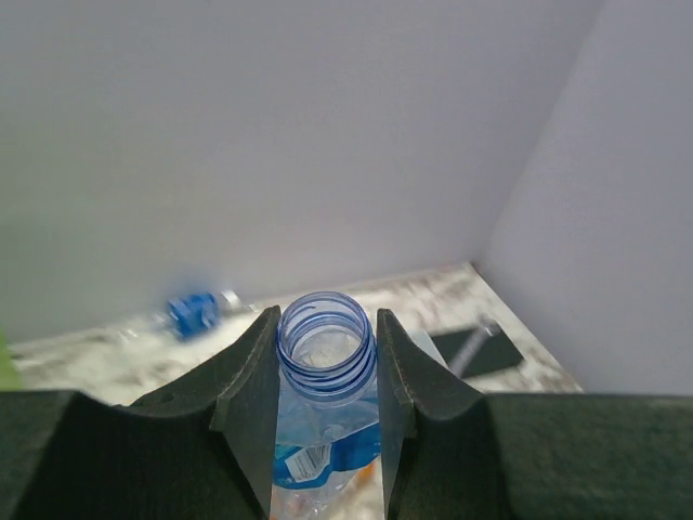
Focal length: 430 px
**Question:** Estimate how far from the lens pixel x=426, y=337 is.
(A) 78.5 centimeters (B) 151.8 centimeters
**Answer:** (A) 78.5 centimeters

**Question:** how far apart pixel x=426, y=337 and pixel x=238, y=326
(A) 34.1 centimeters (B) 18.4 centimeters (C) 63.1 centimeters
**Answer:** (A) 34.1 centimeters

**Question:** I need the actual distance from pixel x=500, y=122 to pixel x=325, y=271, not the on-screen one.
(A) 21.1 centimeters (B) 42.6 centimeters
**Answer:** (B) 42.6 centimeters

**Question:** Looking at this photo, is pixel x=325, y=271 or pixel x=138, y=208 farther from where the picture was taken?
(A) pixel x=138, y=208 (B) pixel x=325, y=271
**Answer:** (B) pixel x=325, y=271

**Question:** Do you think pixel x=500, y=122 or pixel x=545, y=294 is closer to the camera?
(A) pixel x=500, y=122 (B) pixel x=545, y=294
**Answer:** (A) pixel x=500, y=122

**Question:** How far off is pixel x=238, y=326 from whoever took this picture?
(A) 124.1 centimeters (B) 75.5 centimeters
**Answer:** (B) 75.5 centimeters

